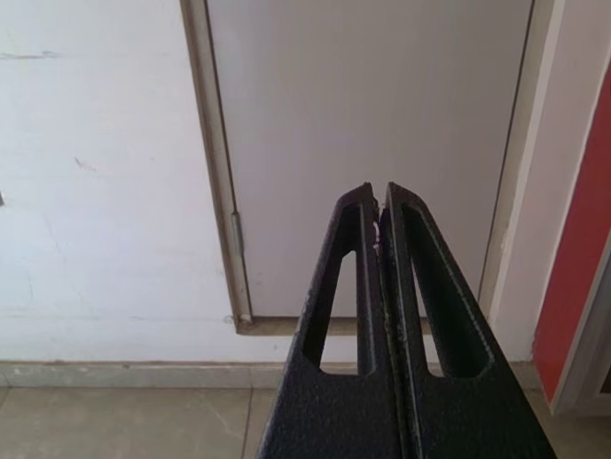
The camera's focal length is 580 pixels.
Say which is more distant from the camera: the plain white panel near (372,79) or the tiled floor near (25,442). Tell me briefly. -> The tiled floor.
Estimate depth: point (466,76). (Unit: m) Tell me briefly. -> Point (466,76) sits about 0.97 metres away.
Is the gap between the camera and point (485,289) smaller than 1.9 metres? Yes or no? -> Yes.
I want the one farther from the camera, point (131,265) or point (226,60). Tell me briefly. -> Point (131,265), by depth.
